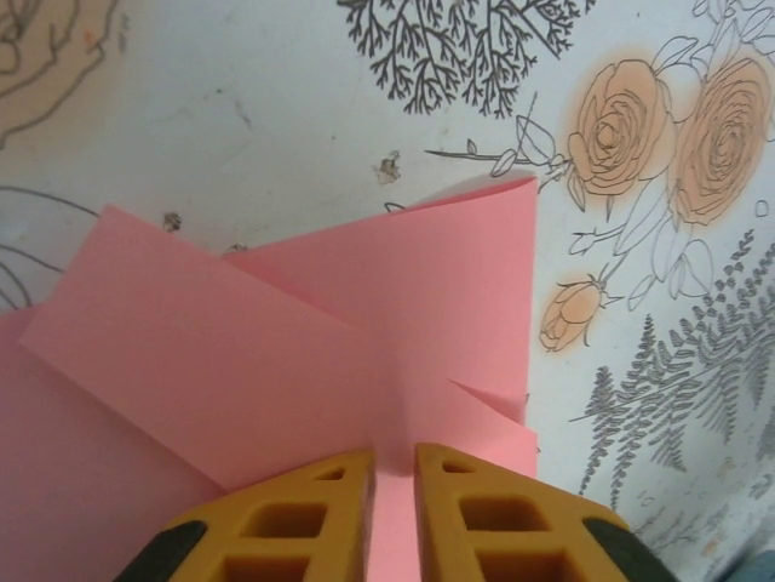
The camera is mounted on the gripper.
The pink paper near (90, 488) lies to the gripper's left.
In camera coordinates, the pink paper near (90, 488) has a depth of 6.7 cm.
